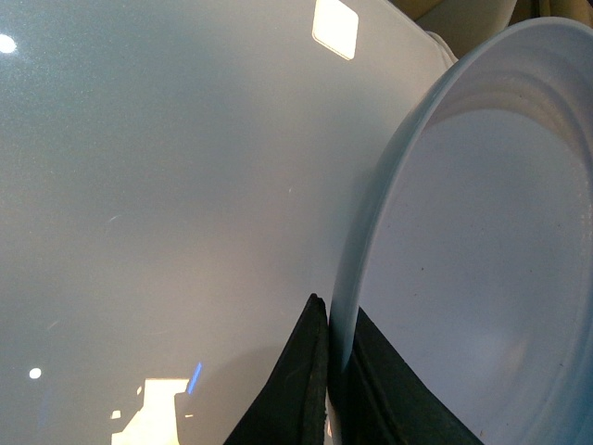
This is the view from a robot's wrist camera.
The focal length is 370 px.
Operator: Between pixel (308, 350) and pixel (585, 386), which is nearer the lens?
Robot: Pixel (308, 350).
Operator: Could you check if pixel (549, 221) is closer to the camera than 400 millimeters? Return a boolean.
Robot: True
Operator: pixel (387, 34) or pixel (304, 374) nearer to camera
Robot: Pixel (304, 374).
Operator: Let me know the depth of pixel (128, 385). A rough figure will do.
Robot: About 296 millimeters.
Operator: Tell me how far it is between pixel (509, 145) and pixel (585, 386). A rough figure will do.
Robot: About 128 millimeters.
Operator: Depth reading at pixel (509, 145)? A rough figure will do.
Robot: About 146 millimeters.
